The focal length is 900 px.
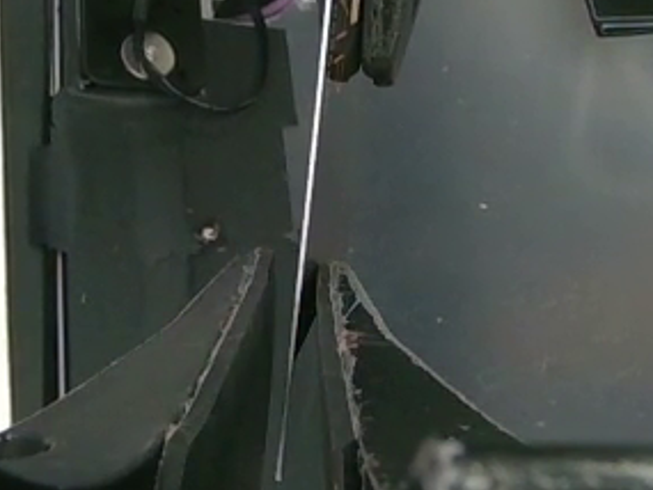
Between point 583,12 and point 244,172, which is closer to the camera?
point 244,172

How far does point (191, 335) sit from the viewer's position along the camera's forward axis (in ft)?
0.351

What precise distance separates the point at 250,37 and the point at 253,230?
4.77 inches

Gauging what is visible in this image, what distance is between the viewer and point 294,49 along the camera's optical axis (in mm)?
553

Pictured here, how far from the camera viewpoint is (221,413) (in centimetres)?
9.1

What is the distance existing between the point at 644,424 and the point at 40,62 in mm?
434

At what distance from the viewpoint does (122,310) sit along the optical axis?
18.06 inches

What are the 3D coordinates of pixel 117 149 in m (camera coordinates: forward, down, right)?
(0.480, -0.051, -0.112)

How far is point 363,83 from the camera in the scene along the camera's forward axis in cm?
56.7

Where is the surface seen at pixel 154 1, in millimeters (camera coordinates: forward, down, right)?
(501, -138, -97)

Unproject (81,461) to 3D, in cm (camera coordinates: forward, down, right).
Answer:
(7.1, 1.7, -1.9)

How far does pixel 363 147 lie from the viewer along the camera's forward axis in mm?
554

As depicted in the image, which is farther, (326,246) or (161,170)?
(326,246)

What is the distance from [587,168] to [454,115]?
11.3 centimetres

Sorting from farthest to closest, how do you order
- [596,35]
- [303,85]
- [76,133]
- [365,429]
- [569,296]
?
[596,35] → [569,296] → [303,85] → [76,133] → [365,429]

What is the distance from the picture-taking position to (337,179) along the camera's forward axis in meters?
0.538

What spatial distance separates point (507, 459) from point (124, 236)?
44.8 centimetres

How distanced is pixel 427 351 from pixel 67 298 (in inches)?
8.19

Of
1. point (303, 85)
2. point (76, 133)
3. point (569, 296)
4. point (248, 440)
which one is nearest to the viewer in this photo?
point (248, 440)

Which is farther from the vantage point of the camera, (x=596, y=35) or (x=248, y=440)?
(x=596, y=35)

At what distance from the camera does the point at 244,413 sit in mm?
112

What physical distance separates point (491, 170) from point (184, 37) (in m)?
0.220

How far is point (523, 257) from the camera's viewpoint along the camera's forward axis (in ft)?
1.924
